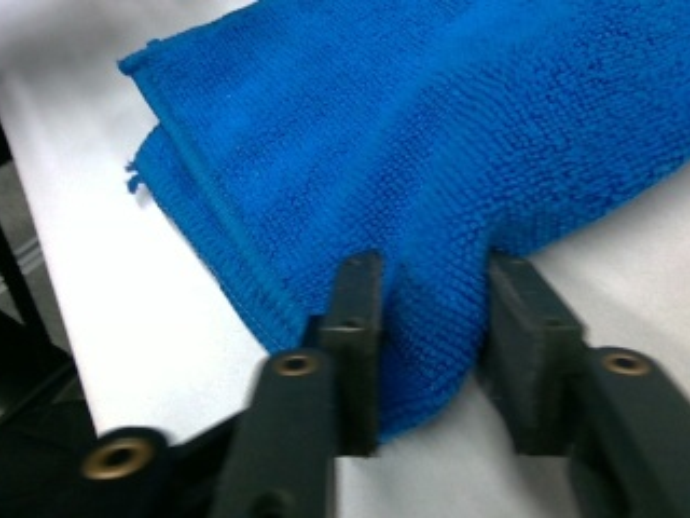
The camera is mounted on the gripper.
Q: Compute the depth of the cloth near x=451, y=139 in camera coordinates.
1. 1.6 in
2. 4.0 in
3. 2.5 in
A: 2
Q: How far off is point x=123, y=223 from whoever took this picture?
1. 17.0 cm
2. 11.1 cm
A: 1
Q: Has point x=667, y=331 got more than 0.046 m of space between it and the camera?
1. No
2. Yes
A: 2
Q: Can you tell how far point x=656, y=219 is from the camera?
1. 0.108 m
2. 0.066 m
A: 1
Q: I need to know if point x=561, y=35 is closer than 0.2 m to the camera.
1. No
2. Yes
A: 2
